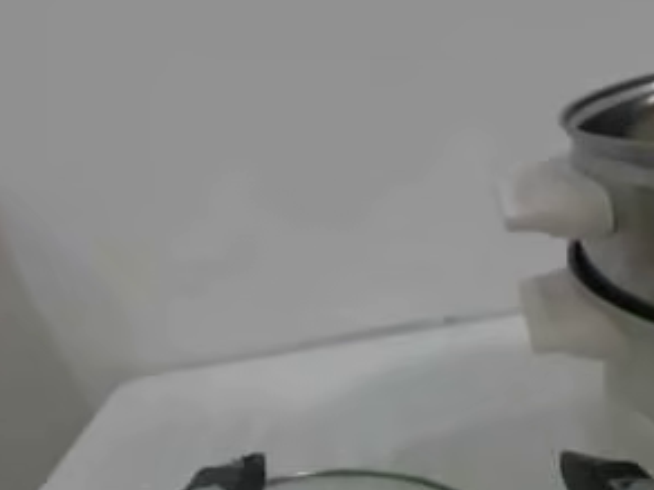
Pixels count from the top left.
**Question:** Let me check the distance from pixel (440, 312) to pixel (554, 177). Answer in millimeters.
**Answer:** 366

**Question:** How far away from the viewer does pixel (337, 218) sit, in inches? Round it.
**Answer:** 27

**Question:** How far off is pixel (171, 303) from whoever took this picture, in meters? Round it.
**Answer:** 0.71

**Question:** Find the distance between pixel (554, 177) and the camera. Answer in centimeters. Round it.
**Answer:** 33

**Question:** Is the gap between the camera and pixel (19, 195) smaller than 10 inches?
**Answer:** No

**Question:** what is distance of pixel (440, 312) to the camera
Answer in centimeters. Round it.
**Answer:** 69

